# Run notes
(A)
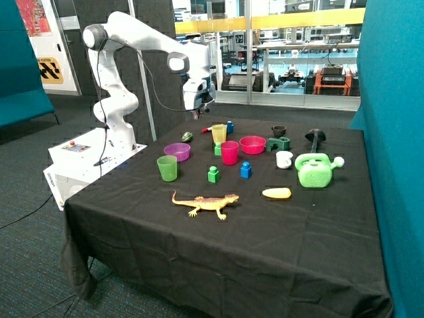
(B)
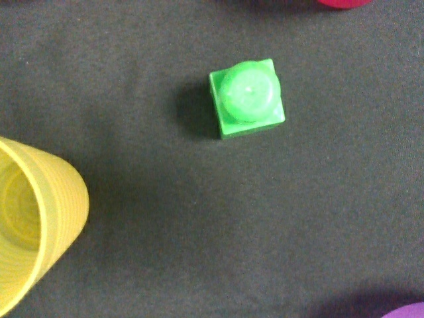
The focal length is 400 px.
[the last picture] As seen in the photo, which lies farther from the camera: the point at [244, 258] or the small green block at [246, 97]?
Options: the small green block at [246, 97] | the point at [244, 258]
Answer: the point at [244, 258]
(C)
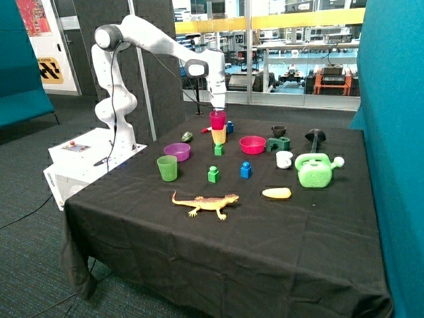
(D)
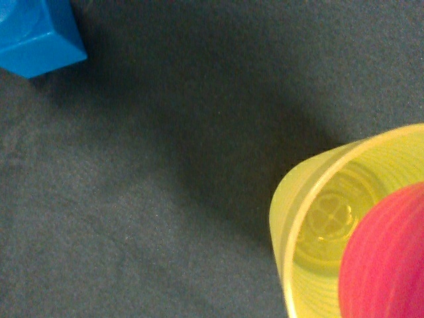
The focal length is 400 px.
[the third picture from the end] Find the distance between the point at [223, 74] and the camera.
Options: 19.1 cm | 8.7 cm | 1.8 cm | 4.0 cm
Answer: 19.1 cm
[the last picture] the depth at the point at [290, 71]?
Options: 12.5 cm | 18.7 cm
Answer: 18.7 cm
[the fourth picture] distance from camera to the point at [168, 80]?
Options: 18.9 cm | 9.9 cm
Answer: 18.9 cm
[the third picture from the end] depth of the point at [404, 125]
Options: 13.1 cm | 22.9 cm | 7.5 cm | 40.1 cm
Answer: 22.9 cm
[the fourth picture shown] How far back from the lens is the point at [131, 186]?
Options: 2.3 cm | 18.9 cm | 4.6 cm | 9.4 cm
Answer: 18.9 cm
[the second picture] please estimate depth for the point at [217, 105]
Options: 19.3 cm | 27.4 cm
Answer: 19.3 cm
